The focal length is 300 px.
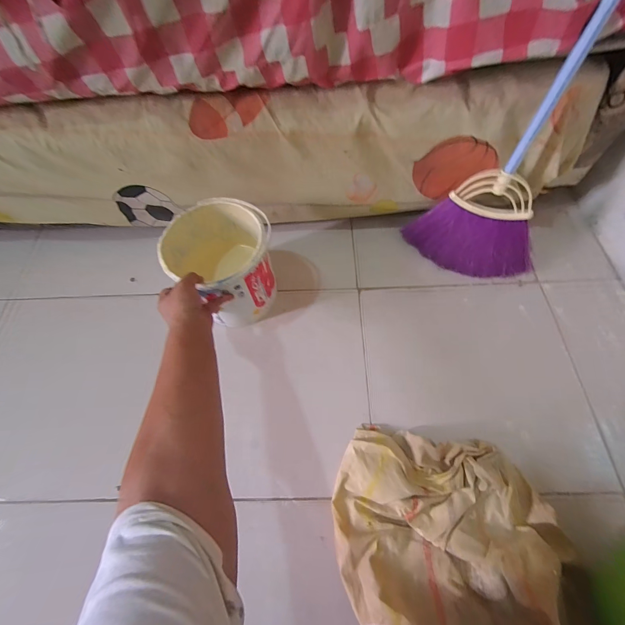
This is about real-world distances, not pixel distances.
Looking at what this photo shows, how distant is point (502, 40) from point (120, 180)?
2.339 feet

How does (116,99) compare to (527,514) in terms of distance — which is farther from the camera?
(116,99)

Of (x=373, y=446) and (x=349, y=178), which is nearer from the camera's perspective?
(x=373, y=446)

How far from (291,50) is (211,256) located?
1.301 ft

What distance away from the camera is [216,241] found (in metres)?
0.664

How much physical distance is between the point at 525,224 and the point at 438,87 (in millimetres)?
312

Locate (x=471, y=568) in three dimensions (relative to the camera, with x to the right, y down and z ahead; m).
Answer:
(0.237, 0.381, 0.448)

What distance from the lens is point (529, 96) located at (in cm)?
50.1

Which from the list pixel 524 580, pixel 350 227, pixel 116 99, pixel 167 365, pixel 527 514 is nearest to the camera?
pixel 167 365

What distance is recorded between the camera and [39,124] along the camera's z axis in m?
0.570

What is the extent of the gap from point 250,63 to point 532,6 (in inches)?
15.32

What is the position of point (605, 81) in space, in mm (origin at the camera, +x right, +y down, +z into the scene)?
(509, -401, 522)

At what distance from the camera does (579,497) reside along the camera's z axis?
502mm

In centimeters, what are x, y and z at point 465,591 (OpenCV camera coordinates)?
(22.0, 40.2, 43.4)

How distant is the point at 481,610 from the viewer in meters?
0.423

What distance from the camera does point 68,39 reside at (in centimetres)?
43.0

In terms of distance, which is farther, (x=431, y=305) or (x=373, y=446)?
(x=431, y=305)

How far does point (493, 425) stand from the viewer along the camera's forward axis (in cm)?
56.6

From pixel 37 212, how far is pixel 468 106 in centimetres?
98.0

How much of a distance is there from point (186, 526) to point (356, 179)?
24.05 inches

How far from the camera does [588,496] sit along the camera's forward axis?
1.648ft

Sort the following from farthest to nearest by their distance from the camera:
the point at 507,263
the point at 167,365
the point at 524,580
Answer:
the point at 507,263
the point at 524,580
the point at 167,365

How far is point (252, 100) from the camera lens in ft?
1.767
